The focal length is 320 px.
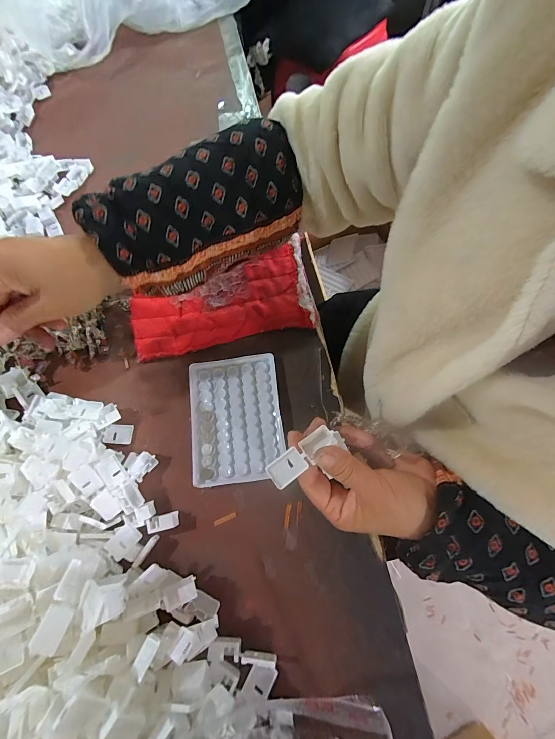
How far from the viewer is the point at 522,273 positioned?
172 millimetres

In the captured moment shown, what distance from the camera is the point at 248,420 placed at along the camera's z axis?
33.9 cm

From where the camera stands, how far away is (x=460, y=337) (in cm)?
21.7

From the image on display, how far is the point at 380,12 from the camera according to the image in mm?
1038

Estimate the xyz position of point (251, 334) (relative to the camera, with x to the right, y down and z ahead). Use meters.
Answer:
(-0.030, -0.041, 0.375)

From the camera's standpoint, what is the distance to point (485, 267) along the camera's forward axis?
0.19 m

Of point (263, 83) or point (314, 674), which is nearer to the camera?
point (314, 674)

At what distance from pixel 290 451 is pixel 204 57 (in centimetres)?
74.2

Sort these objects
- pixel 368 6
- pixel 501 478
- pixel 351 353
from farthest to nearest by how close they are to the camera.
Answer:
1. pixel 368 6
2. pixel 351 353
3. pixel 501 478

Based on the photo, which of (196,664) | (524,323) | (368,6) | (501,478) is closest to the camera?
(524,323)

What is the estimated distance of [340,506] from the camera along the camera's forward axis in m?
0.26

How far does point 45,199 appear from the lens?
46.6 cm

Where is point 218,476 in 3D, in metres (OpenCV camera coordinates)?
(-0.058, 0.106, 0.319)

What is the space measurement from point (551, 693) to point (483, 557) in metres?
0.99

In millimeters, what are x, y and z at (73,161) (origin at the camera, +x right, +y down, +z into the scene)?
(-307, -314, 489)

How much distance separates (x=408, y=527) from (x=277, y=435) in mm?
143

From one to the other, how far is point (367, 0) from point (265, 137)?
1239 millimetres

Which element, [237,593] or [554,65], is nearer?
[554,65]

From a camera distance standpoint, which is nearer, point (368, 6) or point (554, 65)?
point (554, 65)

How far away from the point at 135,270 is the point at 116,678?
29.8 cm

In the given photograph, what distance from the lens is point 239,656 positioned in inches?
10.21

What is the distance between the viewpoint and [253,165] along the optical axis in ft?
0.88

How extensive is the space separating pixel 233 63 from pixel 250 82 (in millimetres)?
57
